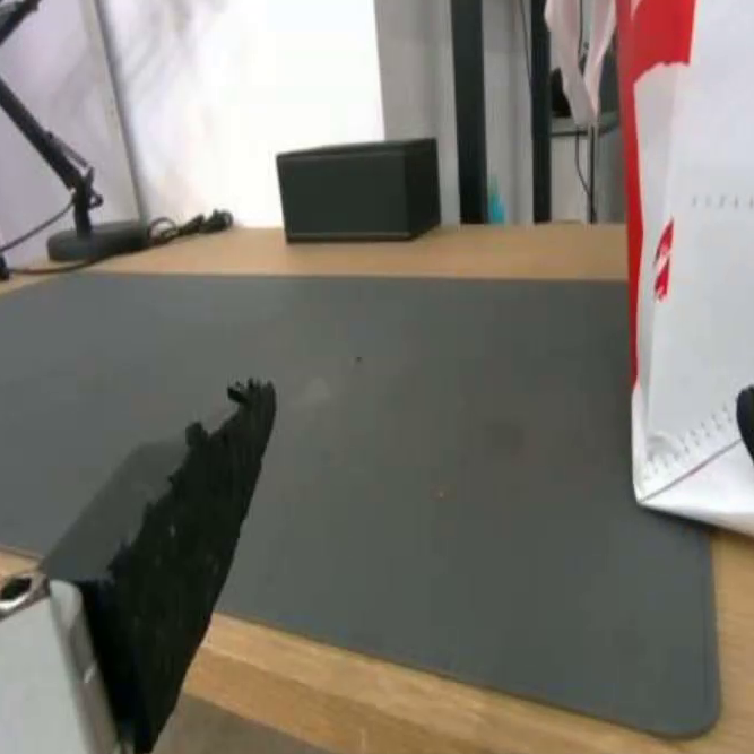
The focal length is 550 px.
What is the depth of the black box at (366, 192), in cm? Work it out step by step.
Actual size ≈ 23.1 cm
Edges: (280, 199), (438, 187)
Apparent size = √((438 − 280)² + (199 − 187)²) = 158 px
Distance = focal length × actual size / apparent size = 550 × 23.1 / 158 = 80.4 cm
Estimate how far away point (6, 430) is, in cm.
38.2
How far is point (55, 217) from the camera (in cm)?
106.3
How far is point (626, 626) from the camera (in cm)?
19.8
